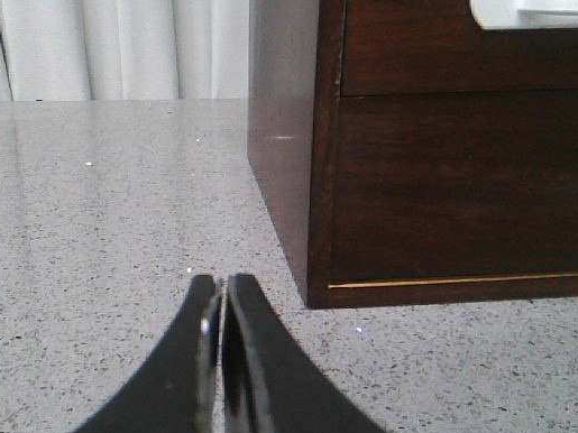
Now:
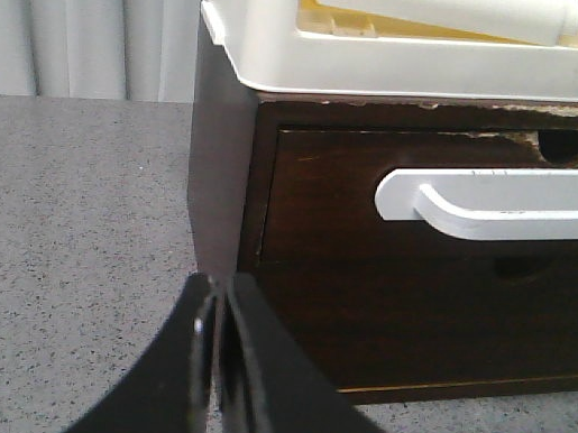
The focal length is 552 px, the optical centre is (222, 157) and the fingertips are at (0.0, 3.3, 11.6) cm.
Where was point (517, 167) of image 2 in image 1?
out of view
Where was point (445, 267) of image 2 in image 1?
[562, 102]
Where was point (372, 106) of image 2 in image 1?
out of view
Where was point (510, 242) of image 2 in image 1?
out of view
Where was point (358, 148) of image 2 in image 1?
out of view
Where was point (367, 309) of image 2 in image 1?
[472, 163]
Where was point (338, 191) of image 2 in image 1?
out of view
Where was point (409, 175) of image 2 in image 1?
out of view
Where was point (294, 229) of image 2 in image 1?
[377, 50]
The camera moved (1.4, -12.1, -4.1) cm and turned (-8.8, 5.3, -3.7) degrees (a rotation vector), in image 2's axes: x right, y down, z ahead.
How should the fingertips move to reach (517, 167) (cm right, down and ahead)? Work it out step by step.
In image 1: out of view, so can't triangulate
Depth ~ 29.2 cm
Right of the camera ~ 15.4 cm
Down from the camera ~ 0.6 cm
Offset = (right, down, depth) - fingertips = (15.4, 0.6, 29.2) - (0.0, 3.3, 11.6) = (15.4, -2.7, 17.6) cm
Between the fingers? no
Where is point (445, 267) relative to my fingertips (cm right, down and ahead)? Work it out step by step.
In image 1: (562, 102)
Lens distortion: small
With the camera's turn undone = (562, 102) rotated by (8.8, -5.3, 3.7) degrees = (508, 40)
Disparity in y = 40 - 267 = -227 px
Pixels from centre = 40 - 157 = -117 px
Depth = (focal length * move down - pixels from centre * move ahead) / disparity = (552 * (-12.1) - (-117) * (-4.1)) / (-227) = (-6679.2 - 479.7) / (-227) = -7158.9 / (-227) = 31.5 cm
Right of the camera = (x - centre x) * depth / focal length = (445 - 222) * 31.5 / 552 = 12.7 cm
Down from the camera = (y - centre y) * depth / focal length = (267 - 157) * 31.5 / 552 = 6.3 cm
Offset = (right, down, depth) - fingertips = (12.7, 6.3, 31.5) - (0.0, 3.3, 11.6) = (12.7, 3.0, 19.9) cm
Between the fingers? no
